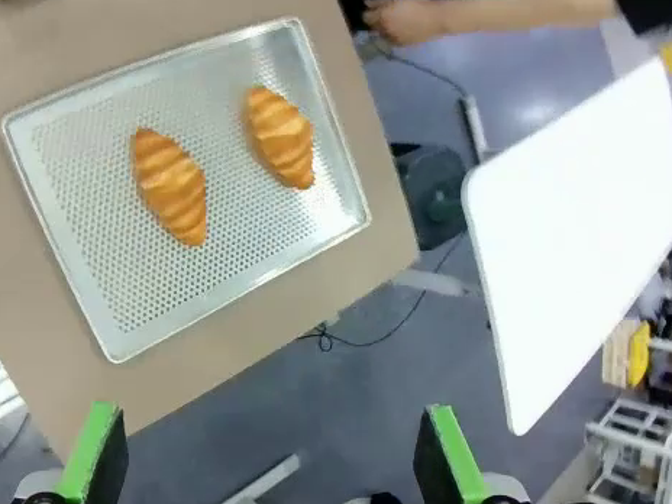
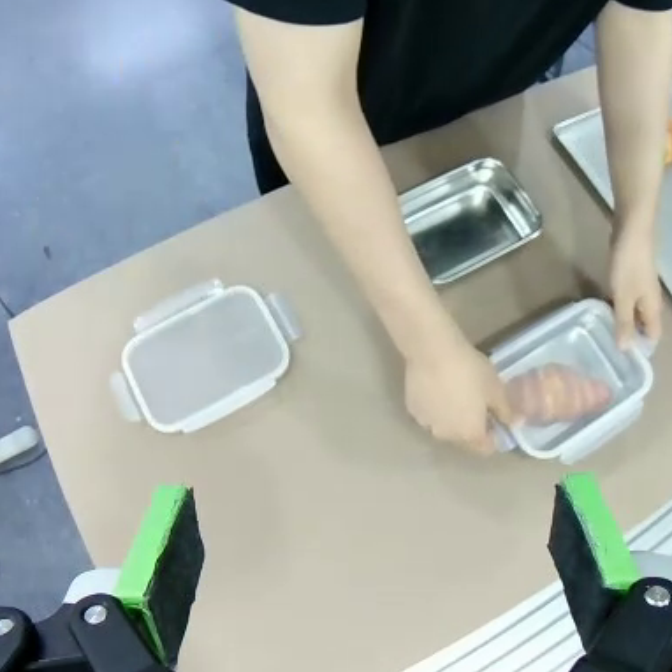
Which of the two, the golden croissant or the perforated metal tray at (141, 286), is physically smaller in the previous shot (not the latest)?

The golden croissant

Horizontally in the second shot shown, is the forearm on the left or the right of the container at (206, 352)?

Right

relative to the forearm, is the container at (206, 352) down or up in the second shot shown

Down

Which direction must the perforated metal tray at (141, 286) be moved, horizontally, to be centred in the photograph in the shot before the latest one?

Right

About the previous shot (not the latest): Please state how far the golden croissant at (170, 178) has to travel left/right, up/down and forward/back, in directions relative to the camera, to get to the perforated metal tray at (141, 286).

4.3 cm left / 11.8 cm down / 4.3 cm forward

